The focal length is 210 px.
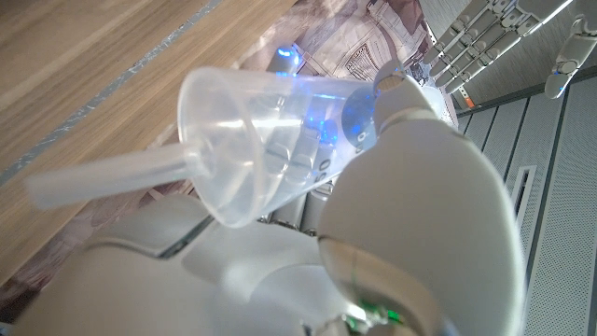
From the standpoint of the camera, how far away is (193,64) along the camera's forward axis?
0.406 metres

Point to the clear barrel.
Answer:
[270, 139]

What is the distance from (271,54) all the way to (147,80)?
1.378 feet

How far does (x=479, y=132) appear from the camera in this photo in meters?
1.731

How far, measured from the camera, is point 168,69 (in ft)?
1.141

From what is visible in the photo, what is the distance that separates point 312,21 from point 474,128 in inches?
70.73

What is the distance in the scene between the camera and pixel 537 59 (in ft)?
4.830

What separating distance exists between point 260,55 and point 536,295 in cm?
147.7

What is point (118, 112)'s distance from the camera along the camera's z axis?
31.7 centimetres

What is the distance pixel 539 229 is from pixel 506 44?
1308 millimetres

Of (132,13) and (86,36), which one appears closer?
(86,36)

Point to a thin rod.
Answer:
[103, 177]

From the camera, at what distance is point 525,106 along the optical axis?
1.577 m

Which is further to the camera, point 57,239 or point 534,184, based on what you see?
point 534,184

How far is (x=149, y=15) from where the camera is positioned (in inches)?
9.46

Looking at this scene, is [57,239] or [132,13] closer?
[132,13]

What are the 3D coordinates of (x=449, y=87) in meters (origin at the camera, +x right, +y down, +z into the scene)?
(0.235, -0.130, 0.333)

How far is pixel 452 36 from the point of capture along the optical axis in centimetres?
31.0

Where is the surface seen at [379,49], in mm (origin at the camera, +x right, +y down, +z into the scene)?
(304, -460, 822)
